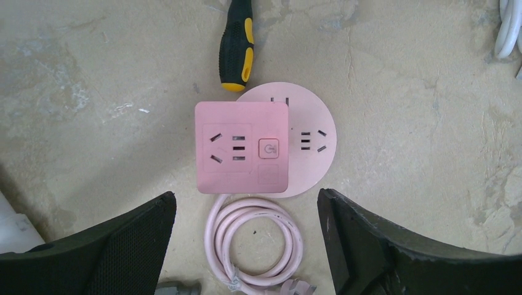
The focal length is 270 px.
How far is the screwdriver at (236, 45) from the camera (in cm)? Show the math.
True size ≈ 2.9 cm
Opposite edges: (219, 44), (254, 46)
Size in the image = sqrt((254 - 219)^2 + (46 - 44)^2) = 35 px
Depth = focal length * true size / size in the image = 270 * 2.9 / 35 = 22.4 cm
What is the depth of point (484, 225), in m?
0.278
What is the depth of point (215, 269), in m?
0.259
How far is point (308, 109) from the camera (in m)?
0.225
